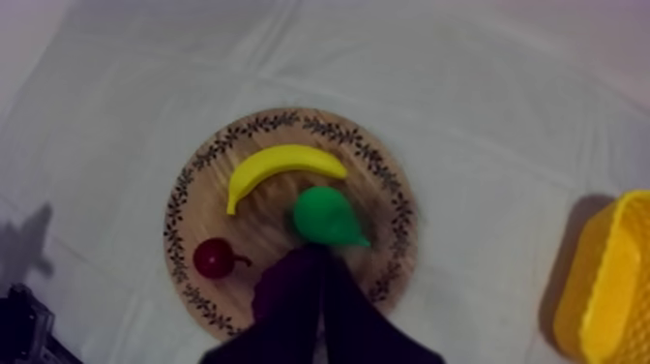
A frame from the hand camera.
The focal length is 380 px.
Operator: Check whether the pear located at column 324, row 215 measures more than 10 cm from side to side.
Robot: nope
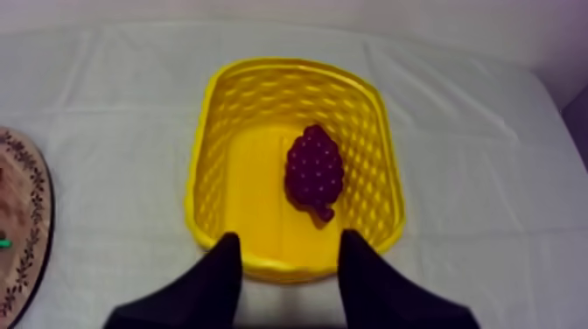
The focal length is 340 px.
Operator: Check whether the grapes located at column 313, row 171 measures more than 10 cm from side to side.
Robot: nope
